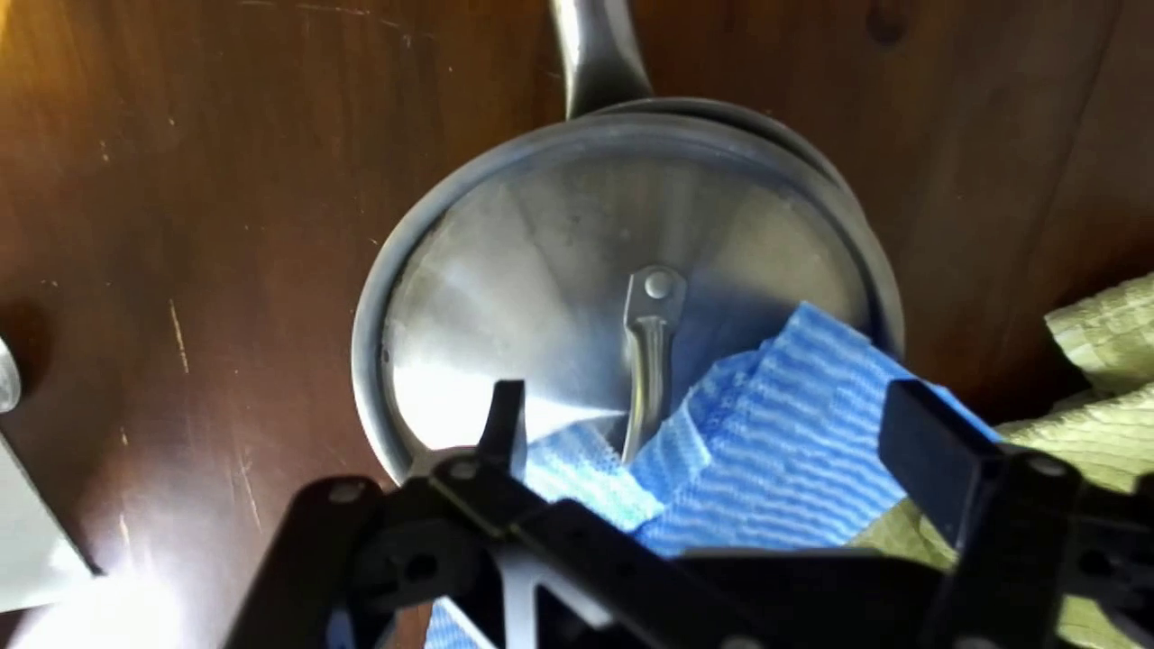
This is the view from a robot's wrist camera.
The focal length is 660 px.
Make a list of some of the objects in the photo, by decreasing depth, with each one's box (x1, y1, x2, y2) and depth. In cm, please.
- yellow-green cloth: [851, 273, 1154, 649]; 29.4 cm
- stainless steel saucepan: [352, 0, 903, 483]; 21.2 cm

